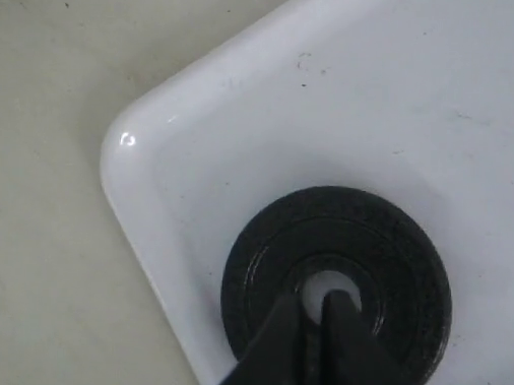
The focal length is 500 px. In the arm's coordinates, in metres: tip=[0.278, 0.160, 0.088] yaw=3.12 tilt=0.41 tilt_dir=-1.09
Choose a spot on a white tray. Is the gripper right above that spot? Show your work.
White tray: pixel (473, 99)
Where the gripper would land: (350, 275)
Error right in the picture ≈ 0.047 m
Error up in the picture ≈ 0.072 m
Picture right, in the arm's axes = (cos(yaw), sin(yaw)) = (cos(3.12), sin(3.12)) = (-1.000, 0.022)
Picture up, in the arm's axes = (-sin(yaw), cos(yaw)) = (-0.022, -1.000)
Move = error right × picture right + error up × picture up = 0.047 × (-1.000, 0.022) + 0.072 × (-0.022, -1.000) = (-0.049, -0.071) m
Goal = tip + move = (0.278, 0.160) + (-0.049, -0.071) = (0.229, 0.089) m
Length of the move = √((-0.049)² + (-0.071)²) = 0.086 m
Lined up (within 0.02 m)? 0.086 ≥ 0.02, so no
